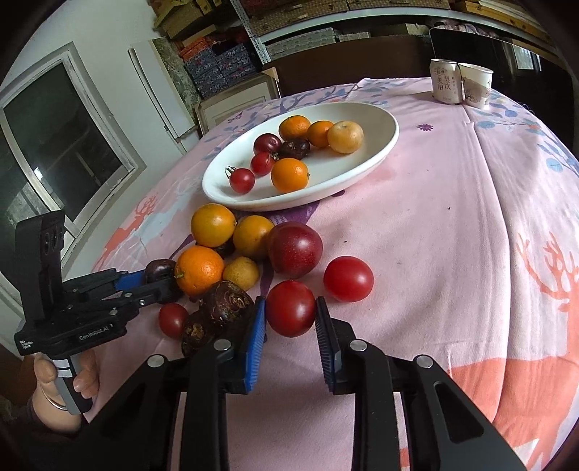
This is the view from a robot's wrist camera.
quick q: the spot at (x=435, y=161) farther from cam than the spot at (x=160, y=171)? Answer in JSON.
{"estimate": false}
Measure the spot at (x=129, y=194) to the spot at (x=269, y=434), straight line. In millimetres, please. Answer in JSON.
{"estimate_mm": 1380}
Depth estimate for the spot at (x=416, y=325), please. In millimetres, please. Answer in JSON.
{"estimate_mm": 111}
